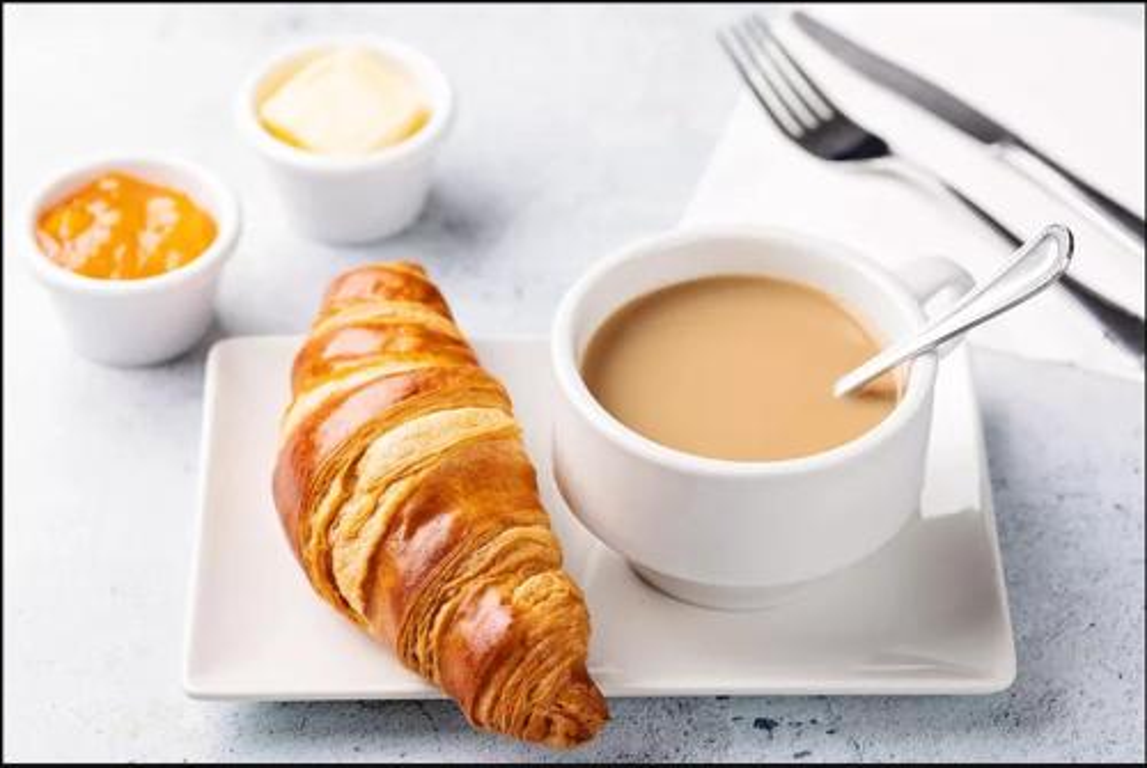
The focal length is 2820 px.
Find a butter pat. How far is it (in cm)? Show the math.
Location: (345, 104)
Edge pixels: (260, 111), (425, 99)
Span in the image = √((425 - 260)² + (111 - 99)²) = 165 px
Actual span ≈ 5.1 cm
Distance = focal length · actual span / span in the image = 2820 · 5.1 / 165 = 87.2 cm
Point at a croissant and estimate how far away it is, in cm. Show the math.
Location: (430, 507)
Edge pixels: (329, 292), (554, 746)
Span in the image = √((554 - 329)² + (746 - 292)²) = 507 px
Actual span ≈ 12.5 cm
Distance = focal length · actual span / span in the image = 2820 · 12.5 / 507 = 69.5 cm
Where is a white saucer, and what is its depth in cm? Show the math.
Location: (631, 620)
Edge pixels: (198, 537), (1010, 633)
Span in the image = √((1010 - 198)² + (633 - 537)²) = 818 px
Actual span ≈ 20.7 cm
Distance = focal length · actual span / span in the image = 2820 · 20.7 / 818 = 71.4 cm
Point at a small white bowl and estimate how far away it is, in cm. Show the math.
Location: (145, 299)
Edge pixels: (95, 358), (191, 163)
Span in the image = √((191 - 95)² + (358 - 163)²) = 217 px
Actual span ≈ 6.3 cm
Distance = focal length · actual span / span in the image = 2820 · 6.3 / 217 = 81.9 cm
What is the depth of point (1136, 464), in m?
0.804
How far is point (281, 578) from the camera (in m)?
0.725
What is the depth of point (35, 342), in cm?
84.8
